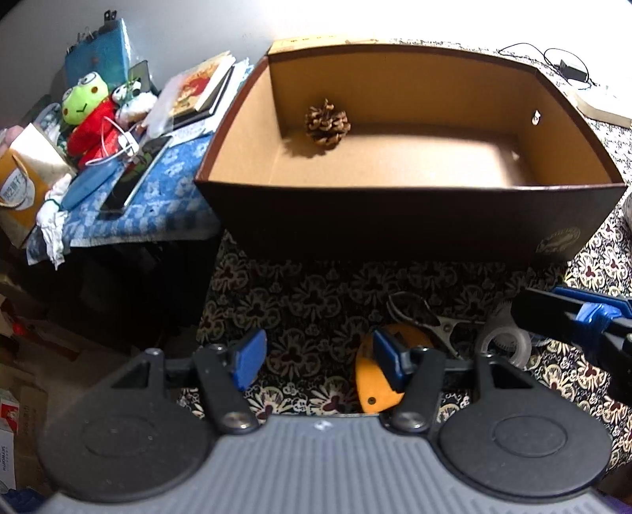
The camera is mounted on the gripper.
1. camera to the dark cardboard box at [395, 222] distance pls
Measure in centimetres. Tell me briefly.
The depth is 17.5cm.
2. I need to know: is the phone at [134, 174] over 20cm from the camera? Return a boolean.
True
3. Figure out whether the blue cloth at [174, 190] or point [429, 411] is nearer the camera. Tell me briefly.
The closer one is point [429, 411].
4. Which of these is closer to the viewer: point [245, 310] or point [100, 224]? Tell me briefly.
Pretty sure it's point [245, 310].
